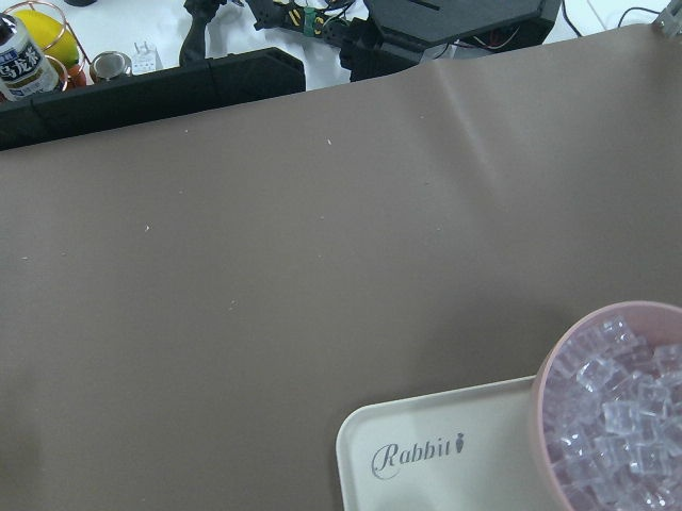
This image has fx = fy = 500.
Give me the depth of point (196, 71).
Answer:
53.6cm
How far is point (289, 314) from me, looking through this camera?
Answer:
48.6cm
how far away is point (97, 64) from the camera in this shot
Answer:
64.6cm
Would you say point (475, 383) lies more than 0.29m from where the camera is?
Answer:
Yes
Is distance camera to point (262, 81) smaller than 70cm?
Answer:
Yes
